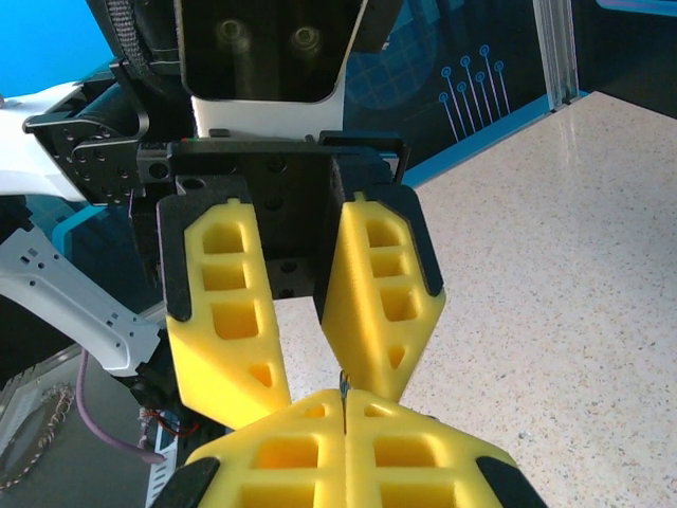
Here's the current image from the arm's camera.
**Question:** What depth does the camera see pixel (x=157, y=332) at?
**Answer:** 51.1 cm

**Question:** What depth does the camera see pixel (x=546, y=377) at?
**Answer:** 41.9 cm

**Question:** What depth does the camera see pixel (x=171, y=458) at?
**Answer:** 55.9 cm

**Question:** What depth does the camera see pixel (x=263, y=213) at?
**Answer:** 14.6 cm

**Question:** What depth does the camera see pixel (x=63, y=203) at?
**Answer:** 70.5 cm

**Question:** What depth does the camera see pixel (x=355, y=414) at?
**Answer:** 7.8 cm

